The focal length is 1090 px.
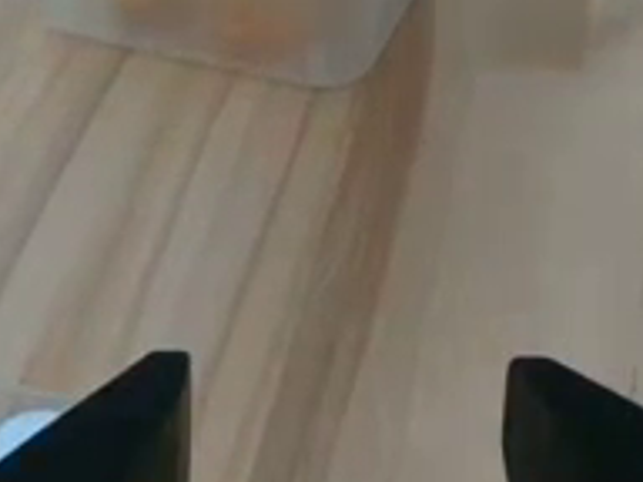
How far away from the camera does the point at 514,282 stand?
0.410m

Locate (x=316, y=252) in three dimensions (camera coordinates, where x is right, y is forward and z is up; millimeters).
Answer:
(-3, 423, -4)

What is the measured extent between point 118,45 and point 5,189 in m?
0.102

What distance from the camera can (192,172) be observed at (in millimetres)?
456

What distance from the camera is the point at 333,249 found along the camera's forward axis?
0.424 m

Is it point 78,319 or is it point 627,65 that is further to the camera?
point 627,65

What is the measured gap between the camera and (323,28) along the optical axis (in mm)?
463

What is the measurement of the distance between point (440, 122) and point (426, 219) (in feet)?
0.192

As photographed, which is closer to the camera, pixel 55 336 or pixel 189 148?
pixel 55 336

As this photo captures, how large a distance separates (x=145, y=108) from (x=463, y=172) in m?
0.145

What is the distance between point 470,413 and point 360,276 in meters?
0.071

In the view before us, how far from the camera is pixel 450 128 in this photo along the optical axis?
46.9 centimetres

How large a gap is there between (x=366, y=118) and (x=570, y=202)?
0.096m

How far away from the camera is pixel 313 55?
1.556 ft

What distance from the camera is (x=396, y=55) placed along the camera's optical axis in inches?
19.84

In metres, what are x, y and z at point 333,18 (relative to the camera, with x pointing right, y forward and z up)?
(0.004, 0.460, 0.095)

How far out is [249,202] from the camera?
1.452 feet

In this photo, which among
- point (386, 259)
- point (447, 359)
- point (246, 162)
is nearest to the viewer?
point (447, 359)

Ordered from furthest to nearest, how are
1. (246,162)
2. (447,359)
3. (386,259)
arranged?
(246,162)
(386,259)
(447,359)

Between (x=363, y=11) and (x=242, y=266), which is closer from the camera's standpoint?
(x=242, y=266)

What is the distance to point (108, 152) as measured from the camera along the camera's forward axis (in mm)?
466

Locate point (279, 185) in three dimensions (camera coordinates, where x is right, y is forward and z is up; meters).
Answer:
(-0.018, 0.448, 0.023)

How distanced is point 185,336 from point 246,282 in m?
0.032
